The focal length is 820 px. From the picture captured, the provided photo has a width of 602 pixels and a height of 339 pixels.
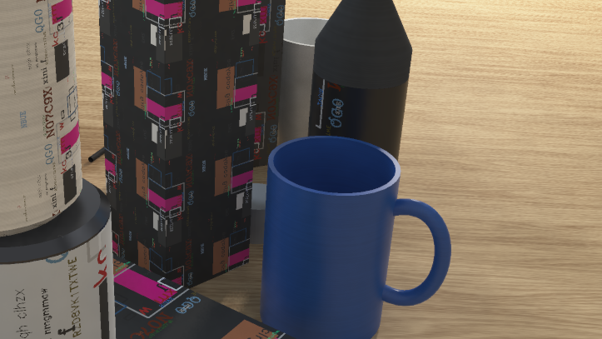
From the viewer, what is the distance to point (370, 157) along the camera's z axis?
0.511m

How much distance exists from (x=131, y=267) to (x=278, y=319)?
94 mm

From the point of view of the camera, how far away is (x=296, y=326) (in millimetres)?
492

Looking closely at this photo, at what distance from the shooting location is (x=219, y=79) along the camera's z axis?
0.492m

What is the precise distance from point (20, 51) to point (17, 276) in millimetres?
87

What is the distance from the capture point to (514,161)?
75.5cm

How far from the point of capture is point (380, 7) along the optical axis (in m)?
0.552

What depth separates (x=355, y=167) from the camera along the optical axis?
52.0cm

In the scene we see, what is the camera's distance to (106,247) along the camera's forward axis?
344mm

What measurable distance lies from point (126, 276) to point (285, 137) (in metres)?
0.272

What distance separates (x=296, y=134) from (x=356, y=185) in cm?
20.3

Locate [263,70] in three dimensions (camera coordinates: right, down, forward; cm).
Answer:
(-3.1, -8.1, 67.0)

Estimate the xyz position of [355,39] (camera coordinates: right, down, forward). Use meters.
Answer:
(0.036, -0.088, 0.551)

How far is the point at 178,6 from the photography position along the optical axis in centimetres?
45.2

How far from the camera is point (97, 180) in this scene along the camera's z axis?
67.0 centimetres

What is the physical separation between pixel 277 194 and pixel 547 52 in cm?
69.9

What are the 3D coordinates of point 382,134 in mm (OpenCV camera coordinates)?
(58, -25, 579)
